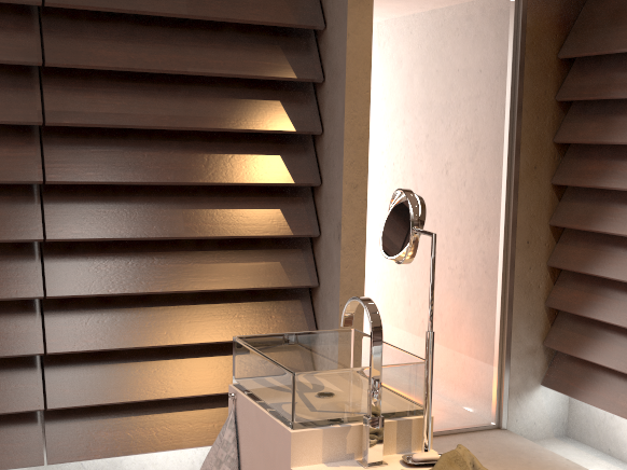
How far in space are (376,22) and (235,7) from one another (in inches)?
31.4

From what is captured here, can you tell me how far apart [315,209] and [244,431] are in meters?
1.42

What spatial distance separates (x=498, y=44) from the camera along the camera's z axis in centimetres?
419

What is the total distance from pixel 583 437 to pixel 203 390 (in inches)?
77.3

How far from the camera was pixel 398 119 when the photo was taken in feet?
13.2

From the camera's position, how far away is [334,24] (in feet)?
11.2

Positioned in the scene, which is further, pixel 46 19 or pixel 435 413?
pixel 435 413

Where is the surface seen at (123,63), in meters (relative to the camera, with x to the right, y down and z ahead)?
(-0.63, -0.57, 3.22)

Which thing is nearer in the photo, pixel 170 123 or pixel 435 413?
pixel 170 123

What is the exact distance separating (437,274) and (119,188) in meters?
1.52

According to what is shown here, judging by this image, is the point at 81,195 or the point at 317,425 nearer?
the point at 317,425

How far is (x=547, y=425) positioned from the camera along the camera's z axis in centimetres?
448

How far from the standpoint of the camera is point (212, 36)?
3399 millimetres

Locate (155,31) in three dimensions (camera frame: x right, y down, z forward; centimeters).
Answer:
(-54, -70, 332)

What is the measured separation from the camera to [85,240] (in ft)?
10.9

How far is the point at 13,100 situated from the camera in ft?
10.3

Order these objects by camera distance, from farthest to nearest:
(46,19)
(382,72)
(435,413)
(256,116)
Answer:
(435,413)
(382,72)
(256,116)
(46,19)

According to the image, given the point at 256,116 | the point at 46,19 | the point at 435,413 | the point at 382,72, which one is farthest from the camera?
the point at 435,413

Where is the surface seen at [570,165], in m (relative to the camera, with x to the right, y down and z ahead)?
(1.16, -0.31, 4.27)

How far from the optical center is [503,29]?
13.8 ft

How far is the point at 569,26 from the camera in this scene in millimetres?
4297

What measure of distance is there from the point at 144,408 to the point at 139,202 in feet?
2.42

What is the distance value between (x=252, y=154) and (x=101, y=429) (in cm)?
110
